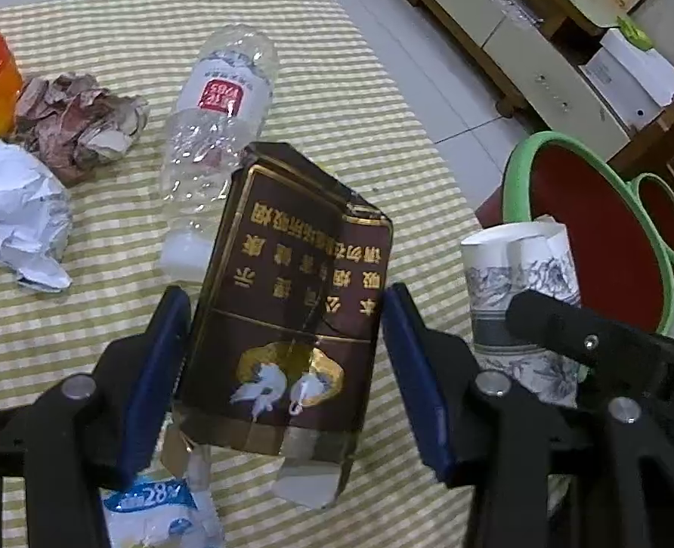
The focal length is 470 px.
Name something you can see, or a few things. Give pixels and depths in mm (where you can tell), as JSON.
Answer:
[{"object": "dark brown carton", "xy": [291, 308], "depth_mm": 106}, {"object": "blue-and-white wrapper", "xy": [162, 527], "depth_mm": 183}, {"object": "white crumpled paper", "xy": [14, 210], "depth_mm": 193}, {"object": "flattened clear bottle", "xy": [214, 126]}]

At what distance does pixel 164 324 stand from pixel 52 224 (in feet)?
0.540

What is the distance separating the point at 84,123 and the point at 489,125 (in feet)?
3.892

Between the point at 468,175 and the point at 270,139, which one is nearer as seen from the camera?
the point at 270,139

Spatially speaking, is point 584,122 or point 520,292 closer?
point 520,292

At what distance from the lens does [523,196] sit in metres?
0.365

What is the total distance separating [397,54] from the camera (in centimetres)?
117.8

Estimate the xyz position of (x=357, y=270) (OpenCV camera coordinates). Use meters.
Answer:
(0.005, -0.001, 0.116)

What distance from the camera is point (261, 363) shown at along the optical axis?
102 millimetres

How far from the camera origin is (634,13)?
3.586ft

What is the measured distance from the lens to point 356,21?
3.849 ft

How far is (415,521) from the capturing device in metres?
0.265

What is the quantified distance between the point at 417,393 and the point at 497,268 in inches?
4.46

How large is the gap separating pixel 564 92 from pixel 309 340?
125.7 cm

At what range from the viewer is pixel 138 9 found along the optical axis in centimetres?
32.5

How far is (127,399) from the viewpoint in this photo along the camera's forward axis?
73mm

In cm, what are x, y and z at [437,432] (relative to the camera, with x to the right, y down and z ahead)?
(1.8, 2.8, 7.7)
